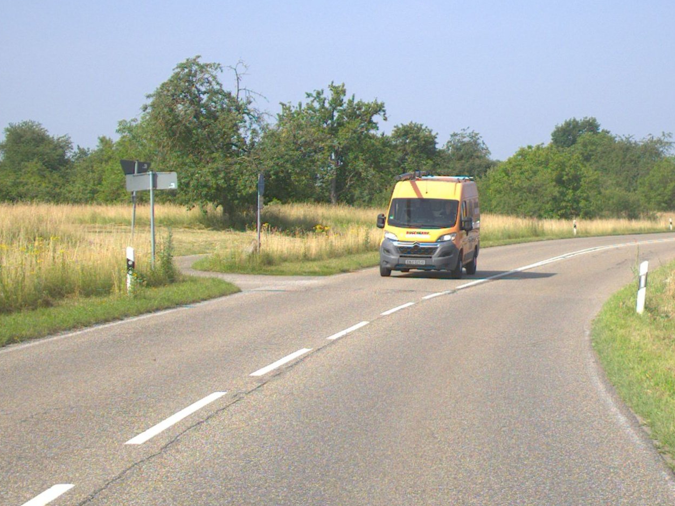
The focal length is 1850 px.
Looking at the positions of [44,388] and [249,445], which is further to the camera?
[44,388]

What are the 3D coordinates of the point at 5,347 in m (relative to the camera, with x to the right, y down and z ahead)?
(-3.86, 1.09, 21.62)

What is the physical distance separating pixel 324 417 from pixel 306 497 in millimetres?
4348

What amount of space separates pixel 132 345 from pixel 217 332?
2460 millimetres

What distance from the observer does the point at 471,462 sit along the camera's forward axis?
39.2 ft

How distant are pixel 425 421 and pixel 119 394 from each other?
3265mm

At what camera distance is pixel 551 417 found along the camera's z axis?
14.9 meters

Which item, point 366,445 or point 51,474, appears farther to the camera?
point 366,445

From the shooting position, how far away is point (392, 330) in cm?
2646

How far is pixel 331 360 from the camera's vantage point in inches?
804

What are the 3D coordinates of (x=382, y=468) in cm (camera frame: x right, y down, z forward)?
(28, 134, 1156)

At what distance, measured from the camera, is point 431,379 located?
1838 cm

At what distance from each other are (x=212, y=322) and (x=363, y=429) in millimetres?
13601

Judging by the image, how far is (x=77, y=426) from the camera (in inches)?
551

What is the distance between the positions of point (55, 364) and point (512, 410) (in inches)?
246

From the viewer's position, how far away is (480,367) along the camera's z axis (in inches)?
784

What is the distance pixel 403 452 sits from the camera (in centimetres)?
1235

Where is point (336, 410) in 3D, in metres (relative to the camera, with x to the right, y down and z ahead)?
(-0.01, 1.29, 15.18)

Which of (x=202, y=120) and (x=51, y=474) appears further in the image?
(x=202, y=120)

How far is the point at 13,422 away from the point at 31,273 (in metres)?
14.7

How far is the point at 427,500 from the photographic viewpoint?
33.7 ft

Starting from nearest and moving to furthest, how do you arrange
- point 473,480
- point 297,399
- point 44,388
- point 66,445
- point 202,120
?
1. point 473,480
2. point 66,445
3. point 297,399
4. point 44,388
5. point 202,120

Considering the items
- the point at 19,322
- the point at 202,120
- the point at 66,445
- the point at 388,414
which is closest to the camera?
the point at 66,445
